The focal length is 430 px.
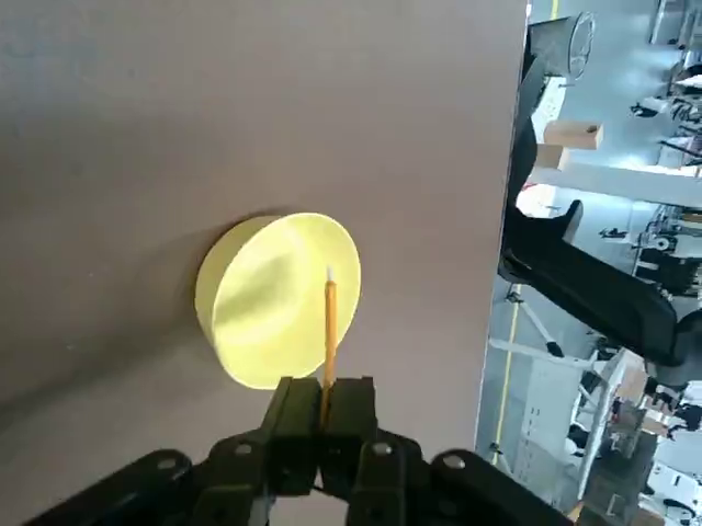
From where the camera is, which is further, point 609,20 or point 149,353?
point 609,20

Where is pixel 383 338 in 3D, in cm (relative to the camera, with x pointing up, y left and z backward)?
(-7.3, -3.0, -44.1)

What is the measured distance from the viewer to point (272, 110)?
0.274 metres

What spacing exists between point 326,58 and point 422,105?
12.1 centimetres

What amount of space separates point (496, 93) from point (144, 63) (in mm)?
378

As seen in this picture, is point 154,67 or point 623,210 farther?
point 623,210

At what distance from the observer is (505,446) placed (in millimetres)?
3282

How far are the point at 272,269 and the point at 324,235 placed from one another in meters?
0.047

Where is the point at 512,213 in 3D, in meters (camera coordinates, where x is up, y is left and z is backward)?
(0.125, -0.364, -0.973)

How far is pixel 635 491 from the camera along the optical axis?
2.197m

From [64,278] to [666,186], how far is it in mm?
2184

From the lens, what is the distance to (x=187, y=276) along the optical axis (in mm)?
263

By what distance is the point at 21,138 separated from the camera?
0.614 ft

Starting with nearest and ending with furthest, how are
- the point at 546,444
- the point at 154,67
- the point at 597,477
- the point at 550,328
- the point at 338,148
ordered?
the point at 154,67 < the point at 338,148 < the point at 597,477 < the point at 546,444 < the point at 550,328

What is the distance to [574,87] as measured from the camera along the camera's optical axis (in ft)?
8.301

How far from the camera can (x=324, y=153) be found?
316mm

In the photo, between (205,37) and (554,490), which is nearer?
(205,37)

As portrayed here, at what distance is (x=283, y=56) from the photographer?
27.0cm

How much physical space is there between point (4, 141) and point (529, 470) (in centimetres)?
332.8

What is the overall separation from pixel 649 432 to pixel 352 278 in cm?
268.5

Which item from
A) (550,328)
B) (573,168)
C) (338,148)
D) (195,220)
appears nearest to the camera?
(195,220)

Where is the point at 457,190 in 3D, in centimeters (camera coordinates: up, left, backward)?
(8.6, -11.4, -46.8)

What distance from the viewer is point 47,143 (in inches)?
7.65
